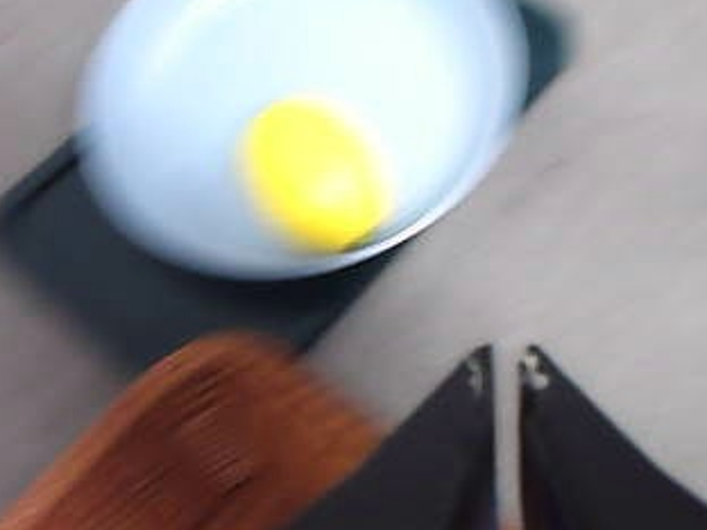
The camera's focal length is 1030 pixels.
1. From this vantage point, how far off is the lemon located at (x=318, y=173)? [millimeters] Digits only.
444
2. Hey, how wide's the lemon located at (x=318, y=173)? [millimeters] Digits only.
75
